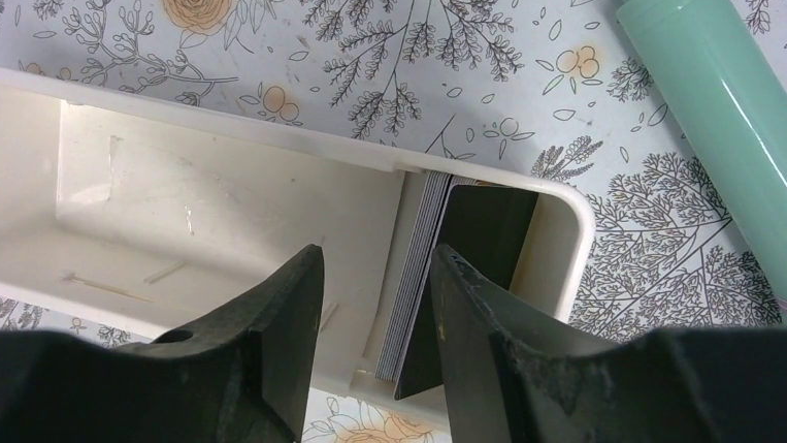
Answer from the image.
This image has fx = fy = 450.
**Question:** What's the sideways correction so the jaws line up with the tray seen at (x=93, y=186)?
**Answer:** 15.4 cm left, roughly.

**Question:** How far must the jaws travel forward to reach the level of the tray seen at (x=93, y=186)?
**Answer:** The tray seen at (x=93, y=186) is 7.8 cm ahead.

